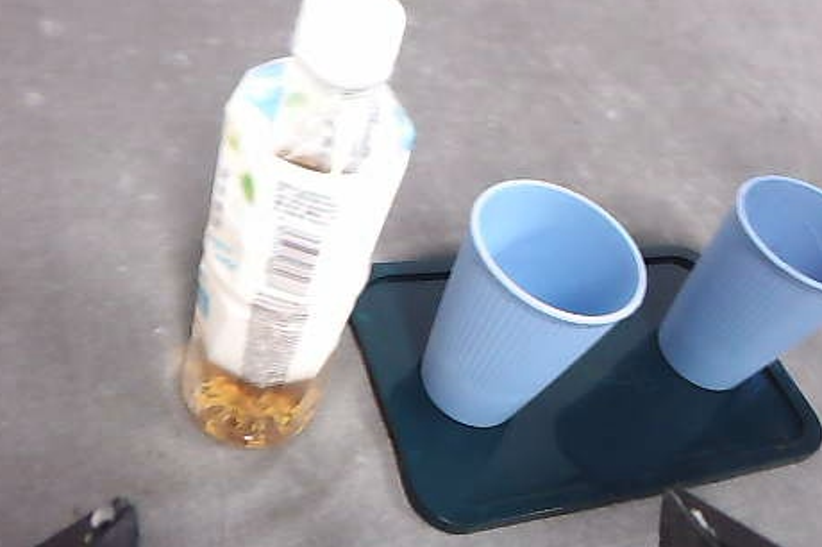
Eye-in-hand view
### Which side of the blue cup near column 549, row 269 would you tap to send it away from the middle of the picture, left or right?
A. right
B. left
B.

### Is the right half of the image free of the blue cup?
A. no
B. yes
A.

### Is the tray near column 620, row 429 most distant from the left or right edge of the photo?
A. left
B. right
A.

